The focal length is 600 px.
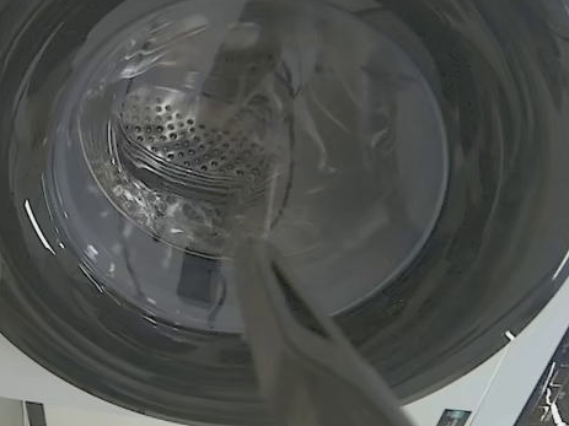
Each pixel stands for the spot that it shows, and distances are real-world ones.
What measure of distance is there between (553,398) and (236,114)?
0.394 meters

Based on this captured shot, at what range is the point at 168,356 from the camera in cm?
54.2

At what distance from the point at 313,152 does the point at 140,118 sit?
0.143 metres

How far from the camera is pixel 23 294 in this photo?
19.37 inches

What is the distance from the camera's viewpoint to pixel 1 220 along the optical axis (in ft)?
1.486

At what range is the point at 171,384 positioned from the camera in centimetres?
55.4

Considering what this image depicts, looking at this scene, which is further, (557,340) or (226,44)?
(557,340)

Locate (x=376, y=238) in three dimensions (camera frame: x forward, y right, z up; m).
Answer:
(0.519, 0.069, -0.020)

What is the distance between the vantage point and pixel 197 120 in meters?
0.490

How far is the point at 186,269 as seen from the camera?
1.829 ft

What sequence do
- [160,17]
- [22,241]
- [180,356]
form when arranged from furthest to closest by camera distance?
[180,356] > [22,241] > [160,17]

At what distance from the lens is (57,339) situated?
52.0 centimetres

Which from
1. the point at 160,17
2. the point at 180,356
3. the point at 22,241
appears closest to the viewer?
the point at 160,17

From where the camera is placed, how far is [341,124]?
19.29 inches

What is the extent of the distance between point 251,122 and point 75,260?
18.9 cm

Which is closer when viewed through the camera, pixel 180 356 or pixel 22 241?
pixel 22 241

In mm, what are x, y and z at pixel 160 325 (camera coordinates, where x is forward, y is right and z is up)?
(536, -110, -101)

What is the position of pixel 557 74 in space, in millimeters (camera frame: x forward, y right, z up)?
(402, 157, 83)

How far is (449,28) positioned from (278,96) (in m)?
0.135

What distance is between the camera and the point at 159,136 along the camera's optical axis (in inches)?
19.34

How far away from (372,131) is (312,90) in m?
0.054

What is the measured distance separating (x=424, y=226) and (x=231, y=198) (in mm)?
155

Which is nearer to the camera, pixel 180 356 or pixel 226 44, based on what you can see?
pixel 226 44
